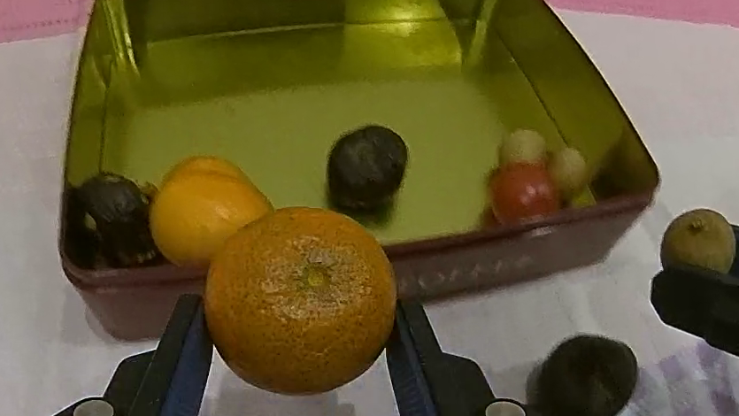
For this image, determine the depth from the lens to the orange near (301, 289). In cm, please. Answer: about 10.5 cm
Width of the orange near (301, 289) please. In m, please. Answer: about 0.040 m
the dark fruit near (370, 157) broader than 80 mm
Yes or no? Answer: no
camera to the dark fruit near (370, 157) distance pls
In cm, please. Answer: about 22.9 cm
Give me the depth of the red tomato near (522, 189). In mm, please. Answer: about 219 mm
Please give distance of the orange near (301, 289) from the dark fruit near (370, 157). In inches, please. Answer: about 5.2 in
